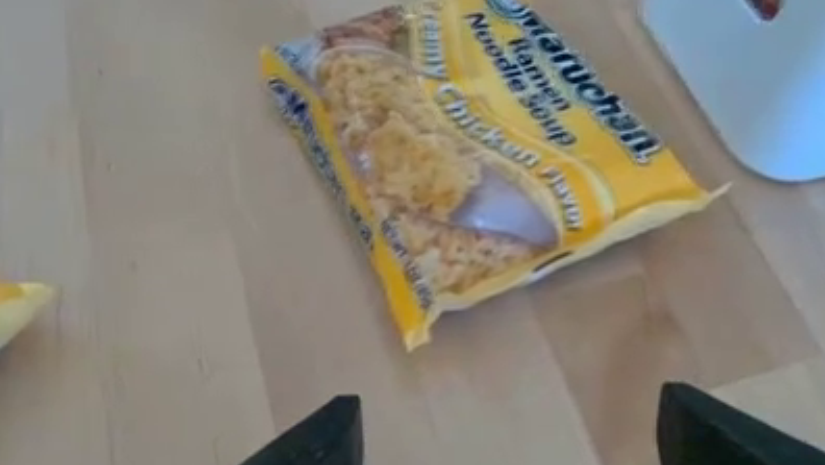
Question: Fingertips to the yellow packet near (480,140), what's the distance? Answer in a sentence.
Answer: The straight-line distance between the gripper tips and the yellow packet near (480,140) is 136 mm.

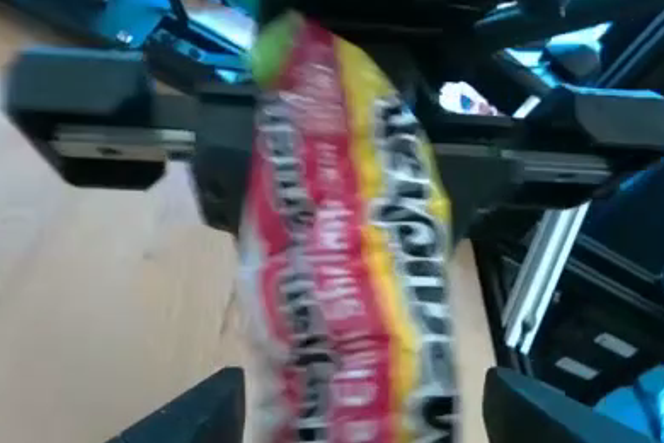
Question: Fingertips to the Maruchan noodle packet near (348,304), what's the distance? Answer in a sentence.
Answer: The straight-line distance between the gripper tips and the Maruchan noodle packet near (348,304) is 17 mm.

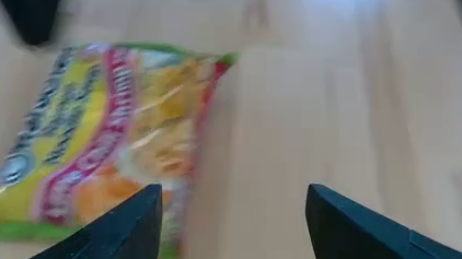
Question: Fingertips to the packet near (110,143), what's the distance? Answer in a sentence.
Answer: The straight-line distance between the gripper tips and the packet near (110,143) is 105 mm.

